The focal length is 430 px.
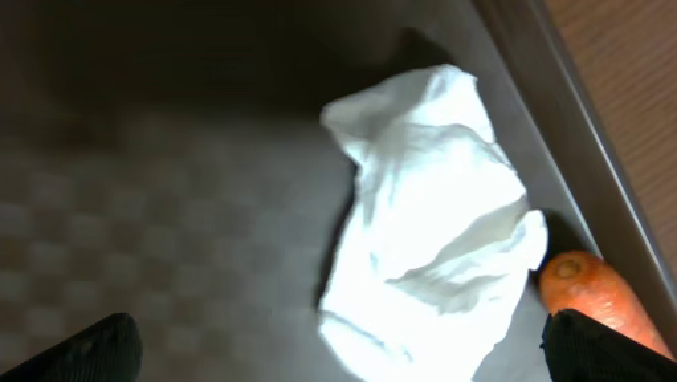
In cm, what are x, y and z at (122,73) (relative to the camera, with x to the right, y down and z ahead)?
(-7.0, -3.8, 13.8)

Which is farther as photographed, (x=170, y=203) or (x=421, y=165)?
(x=170, y=203)

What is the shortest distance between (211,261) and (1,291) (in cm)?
7.4

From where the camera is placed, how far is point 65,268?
0.154 m

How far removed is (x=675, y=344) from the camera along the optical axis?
0.169 metres

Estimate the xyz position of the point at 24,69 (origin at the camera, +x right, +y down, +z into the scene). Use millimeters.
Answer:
(-99, -38, 135)

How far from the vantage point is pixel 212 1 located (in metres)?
0.135

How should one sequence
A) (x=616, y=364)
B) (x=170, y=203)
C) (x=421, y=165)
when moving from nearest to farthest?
(x=616, y=364)
(x=421, y=165)
(x=170, y=203)

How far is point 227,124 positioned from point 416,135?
0.063m

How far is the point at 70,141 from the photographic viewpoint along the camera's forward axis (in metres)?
0.142

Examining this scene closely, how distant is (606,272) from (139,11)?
0.178m

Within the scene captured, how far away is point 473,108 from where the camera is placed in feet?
0.443

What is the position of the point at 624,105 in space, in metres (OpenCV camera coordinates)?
(0.109, -0.033, 0.160)

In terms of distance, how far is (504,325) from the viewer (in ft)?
0.494

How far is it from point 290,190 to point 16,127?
0.091 m

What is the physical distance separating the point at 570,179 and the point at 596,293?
4.2 cm

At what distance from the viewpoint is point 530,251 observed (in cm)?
14.4

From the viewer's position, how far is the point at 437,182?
0.131 meters

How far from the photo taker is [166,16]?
0.444ft

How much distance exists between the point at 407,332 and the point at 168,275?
0.088m

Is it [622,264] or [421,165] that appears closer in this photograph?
[421,165]

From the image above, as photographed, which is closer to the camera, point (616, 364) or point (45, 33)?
point (616, 364)

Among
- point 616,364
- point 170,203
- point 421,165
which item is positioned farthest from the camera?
point 170,203
